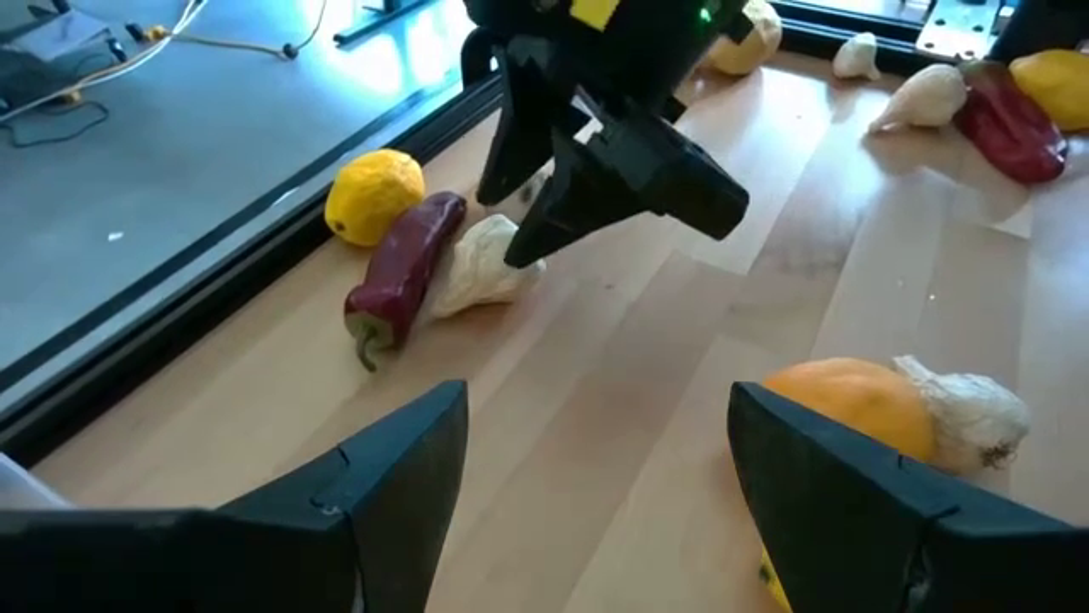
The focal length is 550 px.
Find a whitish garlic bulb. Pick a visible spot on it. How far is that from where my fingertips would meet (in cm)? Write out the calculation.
Where the fingertips would meet: at (600, 408), depth: about 11.0 cm
Whitish garlic bulb: at (928, 99), depth: about 40.9 cm
Forward = object depth - fingertip depth = 40.9 - 11.0 = 29.9 cm
Right of the fingertips: about 27.4 cm
Down from the fingertips: about -17.8 cm
Total distance = sqrt(forward^2 + right^2 + down^2) = sqrt(29.9^2 + 27.4^2 + (-17.8)^2) = 44.3 cm
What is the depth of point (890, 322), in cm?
29.9
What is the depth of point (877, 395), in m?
0.209
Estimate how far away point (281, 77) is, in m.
2.350
